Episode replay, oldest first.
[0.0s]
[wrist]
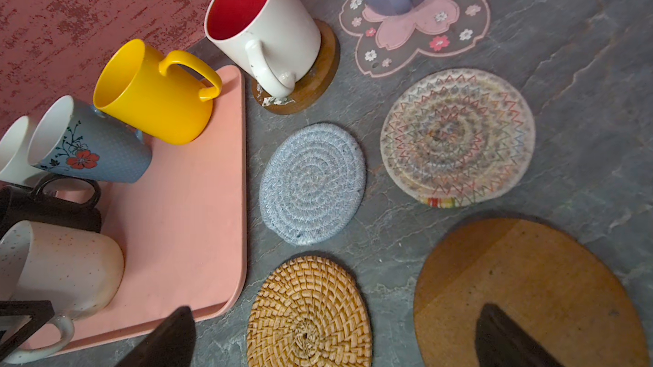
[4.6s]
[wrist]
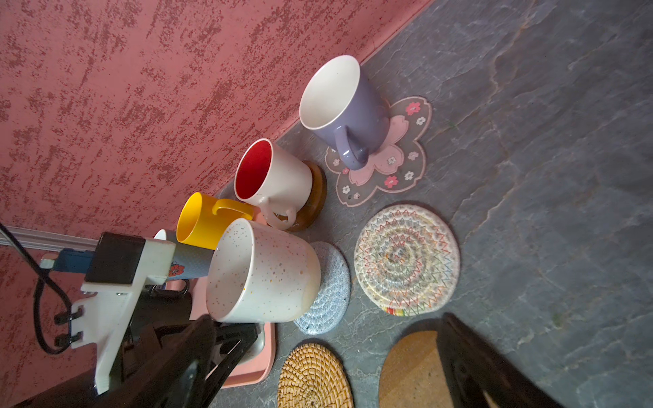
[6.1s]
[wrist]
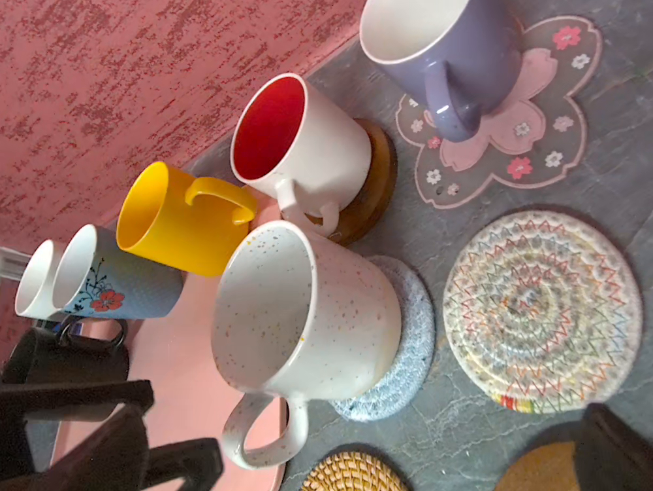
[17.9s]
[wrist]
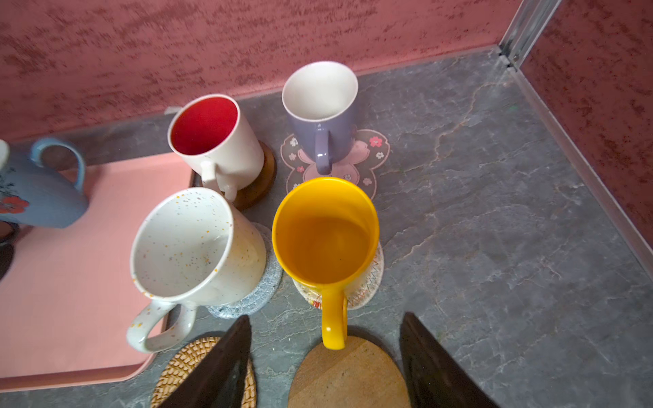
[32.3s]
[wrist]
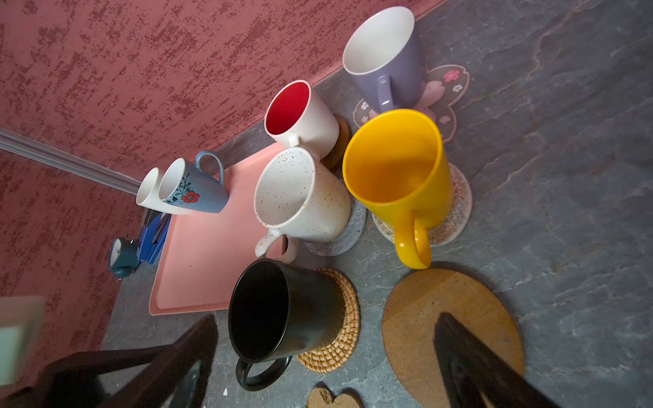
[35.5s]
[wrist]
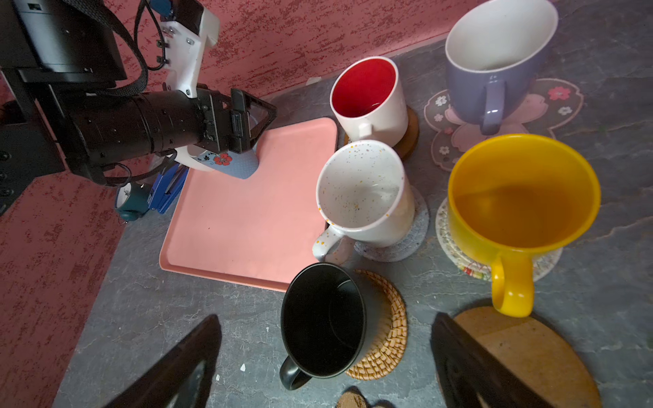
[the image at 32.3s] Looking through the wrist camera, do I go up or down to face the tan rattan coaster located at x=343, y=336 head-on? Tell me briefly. Looks like down.
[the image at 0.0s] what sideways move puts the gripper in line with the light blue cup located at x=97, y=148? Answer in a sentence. My estimate is 10 in left.
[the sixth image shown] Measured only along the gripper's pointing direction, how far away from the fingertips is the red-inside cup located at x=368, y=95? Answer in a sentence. That'd be 11 in.
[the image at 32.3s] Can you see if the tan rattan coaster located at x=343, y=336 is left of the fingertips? no
